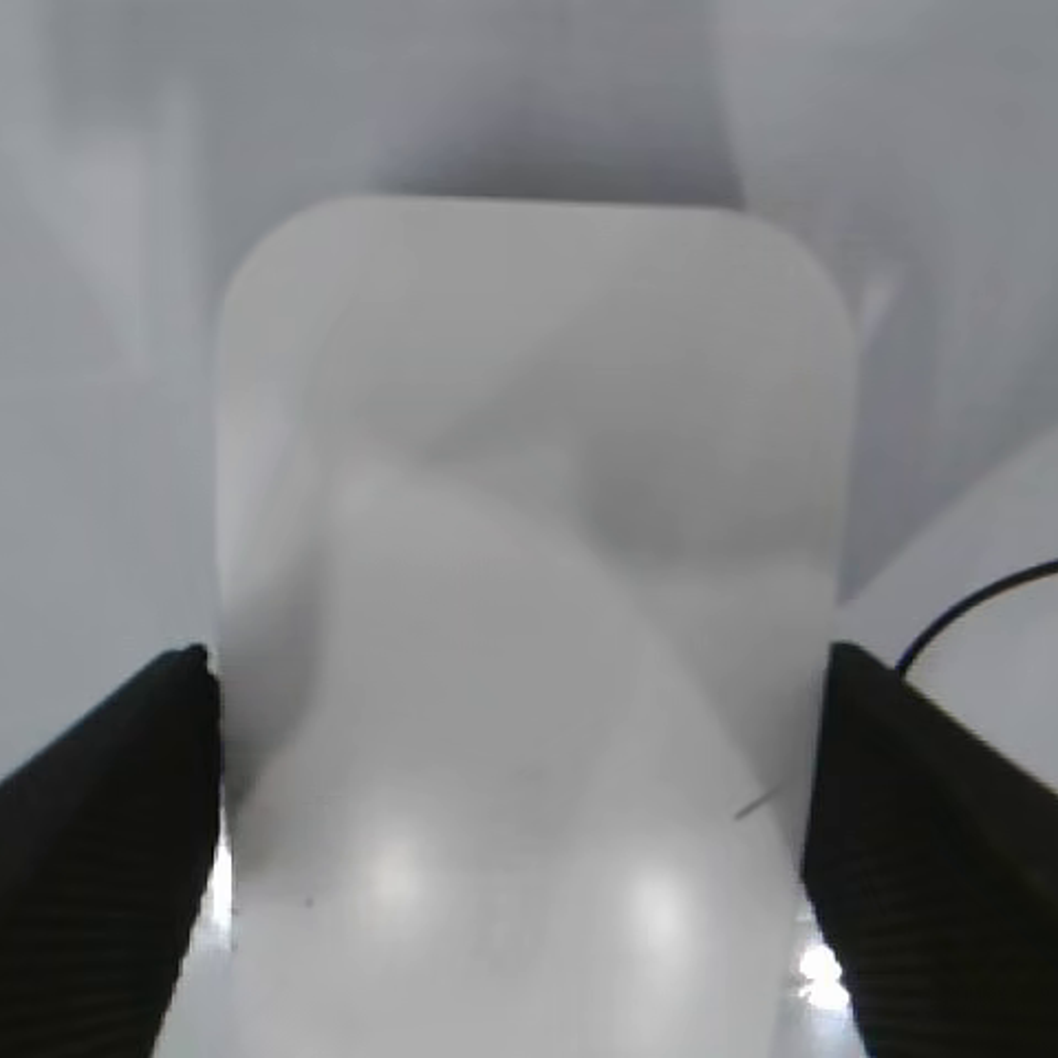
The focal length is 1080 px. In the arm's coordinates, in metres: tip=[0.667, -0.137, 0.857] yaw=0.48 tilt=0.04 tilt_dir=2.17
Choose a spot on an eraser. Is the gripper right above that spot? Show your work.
Eraser: at (530, 620)
Going straight down, the gripper lands at: (501, 715)
Gap right in the image ~ 0.002 m
Gap up in the image ~ 0.015 m
Image right, in the arm's axes = (cos(yaw), sin(yaw)) = (cos(0.48), sin(0.48)) = (0.887, 0.462)
Image up, in the arm's axes = (-sin(yaw), cos(yaw)) = (-0.462, 0.887)
Move = gap right * image right + gap up * image up = 0.002 * (0.887, 0.462) + 0.015 * (-0.462, 0.887) = (-0.005, 0.014) m
Goal = tip + move = (0.667, -0.137) + (-0.005, 0.014) = (0.662, -0.123) m
Distance to move = sqrt((-0.005)**2 + 0.014**2) = 0.015 m
Lined up (within 0.02 m)? 0.015 < 0.02, so yes
